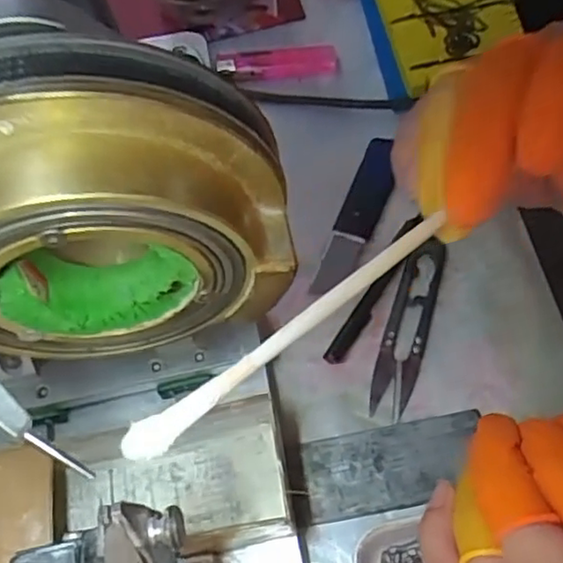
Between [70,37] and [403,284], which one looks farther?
[403,284]

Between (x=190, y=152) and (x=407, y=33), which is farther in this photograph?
(x=407, y=33)

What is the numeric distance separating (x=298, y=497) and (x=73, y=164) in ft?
0.639

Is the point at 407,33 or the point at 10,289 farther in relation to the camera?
the point at 407,33

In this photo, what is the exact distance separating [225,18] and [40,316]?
299mm

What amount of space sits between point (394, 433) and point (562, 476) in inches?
5.12

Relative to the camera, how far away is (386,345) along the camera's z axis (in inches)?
12.99

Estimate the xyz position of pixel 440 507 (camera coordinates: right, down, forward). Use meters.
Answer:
(0.053, 0.076, 0.215)

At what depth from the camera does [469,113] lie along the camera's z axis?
17.1 cm

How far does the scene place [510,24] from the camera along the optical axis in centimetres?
39.3

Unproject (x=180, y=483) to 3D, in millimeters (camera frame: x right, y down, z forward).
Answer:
(-45, 90, 292)

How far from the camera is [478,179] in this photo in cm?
16.2

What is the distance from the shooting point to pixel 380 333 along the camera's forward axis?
0.334 meters

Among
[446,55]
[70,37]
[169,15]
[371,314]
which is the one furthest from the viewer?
[169,15]

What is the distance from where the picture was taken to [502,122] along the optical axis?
16.2cm

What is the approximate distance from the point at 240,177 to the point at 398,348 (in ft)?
0.550

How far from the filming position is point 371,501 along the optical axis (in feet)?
0.976

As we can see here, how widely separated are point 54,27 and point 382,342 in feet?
0.718

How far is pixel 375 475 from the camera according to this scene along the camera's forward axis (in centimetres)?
30.3

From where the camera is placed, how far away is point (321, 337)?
33.9 cm

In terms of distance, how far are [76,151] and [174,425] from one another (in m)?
0.077

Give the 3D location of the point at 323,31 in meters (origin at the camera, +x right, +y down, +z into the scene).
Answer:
(0.028, -0.165, 0.429)

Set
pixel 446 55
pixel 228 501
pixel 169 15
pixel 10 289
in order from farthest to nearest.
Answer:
1. pixel 169 15
2. pixel 446 55
3. pixel 228 501
4. pixel 10 289
